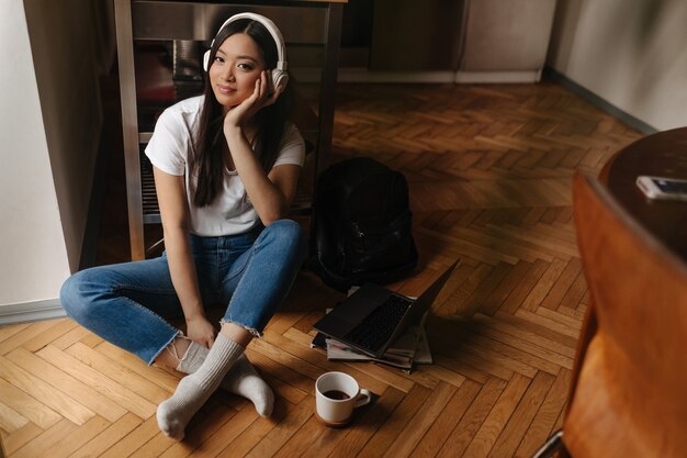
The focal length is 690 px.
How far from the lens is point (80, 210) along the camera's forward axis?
194 centimetres

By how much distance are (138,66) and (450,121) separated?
1.80 metres

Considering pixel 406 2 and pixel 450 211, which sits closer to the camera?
pixel 450 211

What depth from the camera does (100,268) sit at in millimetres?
1546

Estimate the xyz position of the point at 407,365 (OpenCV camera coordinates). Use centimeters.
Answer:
(15, 32, 164)

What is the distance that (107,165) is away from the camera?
255 cm

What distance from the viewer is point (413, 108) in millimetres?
3498

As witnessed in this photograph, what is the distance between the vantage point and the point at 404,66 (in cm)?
377

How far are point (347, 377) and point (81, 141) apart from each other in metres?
1.19

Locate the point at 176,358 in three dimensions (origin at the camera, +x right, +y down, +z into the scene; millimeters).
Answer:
(-366, 283, 1500)

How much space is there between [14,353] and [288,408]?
0.66m

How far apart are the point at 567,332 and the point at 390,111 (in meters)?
1.85

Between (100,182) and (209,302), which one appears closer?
(209,302)

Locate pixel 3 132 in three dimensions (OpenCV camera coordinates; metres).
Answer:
(-0.74, -0.21, 1.49)

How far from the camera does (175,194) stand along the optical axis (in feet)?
5.08

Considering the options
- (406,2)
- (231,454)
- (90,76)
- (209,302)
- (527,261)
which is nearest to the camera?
(231,454)

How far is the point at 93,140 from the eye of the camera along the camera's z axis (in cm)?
245

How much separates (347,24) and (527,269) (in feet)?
6.77

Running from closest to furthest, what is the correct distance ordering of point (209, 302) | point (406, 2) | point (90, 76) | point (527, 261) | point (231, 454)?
1. point (231, 454)
2. point (209, 302)
3. point (527, 261)
4. point (90, 76)
5. point (406, 2)

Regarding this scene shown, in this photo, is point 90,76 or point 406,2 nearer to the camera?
point 90,76

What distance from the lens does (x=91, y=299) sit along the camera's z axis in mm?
1470

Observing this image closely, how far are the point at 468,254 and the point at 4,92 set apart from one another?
1.38 meters

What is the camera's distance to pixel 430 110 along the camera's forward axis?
3.49m
